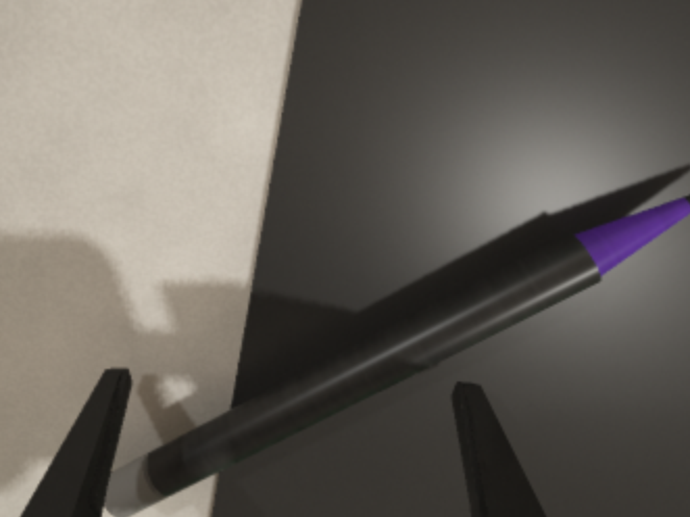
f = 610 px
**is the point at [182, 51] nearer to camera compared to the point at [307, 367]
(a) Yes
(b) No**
(a) Yes

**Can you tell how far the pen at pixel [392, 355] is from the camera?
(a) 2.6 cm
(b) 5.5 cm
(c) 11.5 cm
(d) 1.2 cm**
(c) 11.5 cm

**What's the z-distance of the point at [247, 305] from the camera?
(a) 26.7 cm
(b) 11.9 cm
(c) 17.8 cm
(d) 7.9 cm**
(b) 11.9 cm

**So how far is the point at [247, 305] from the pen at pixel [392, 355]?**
3.0 cm

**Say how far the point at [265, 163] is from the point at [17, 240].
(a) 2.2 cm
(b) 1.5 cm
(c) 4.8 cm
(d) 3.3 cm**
(c) 4.8 cm

